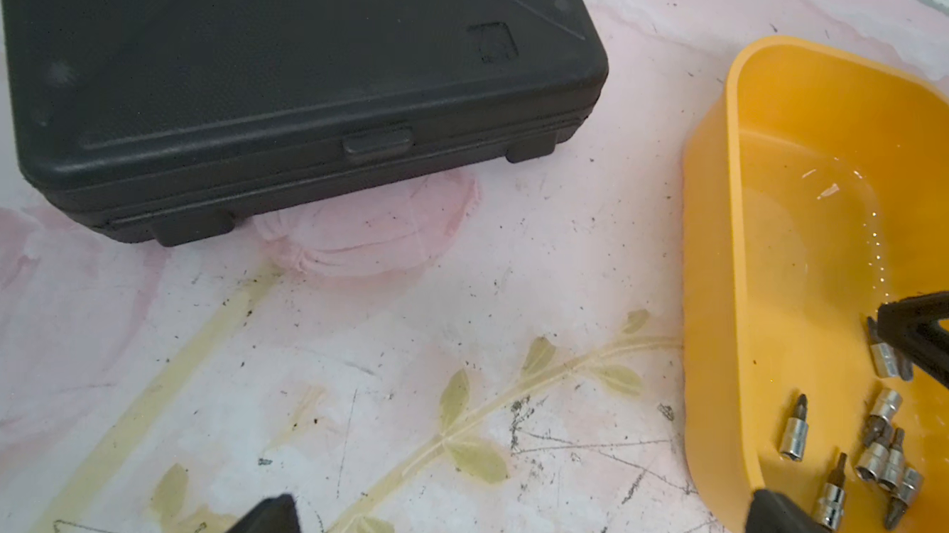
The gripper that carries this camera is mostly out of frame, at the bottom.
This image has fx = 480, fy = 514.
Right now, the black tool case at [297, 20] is nineteen centimetres from the gripper tips.
